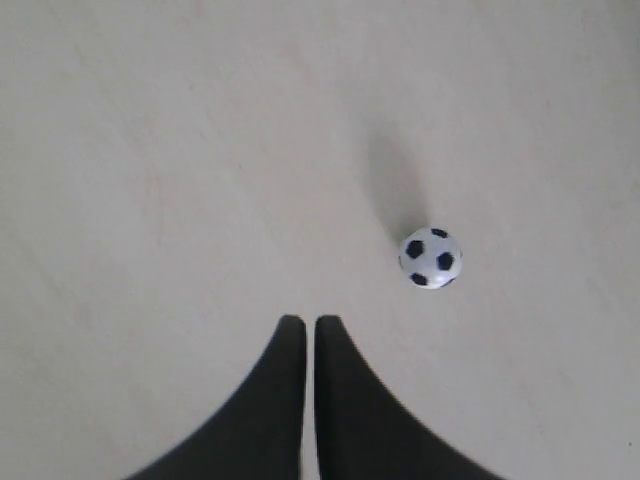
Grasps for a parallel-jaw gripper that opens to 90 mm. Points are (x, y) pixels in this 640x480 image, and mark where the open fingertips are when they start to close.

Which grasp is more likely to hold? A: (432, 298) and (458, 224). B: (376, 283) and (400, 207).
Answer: A

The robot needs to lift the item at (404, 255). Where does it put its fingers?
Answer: [[402, 295], [458, 221]]

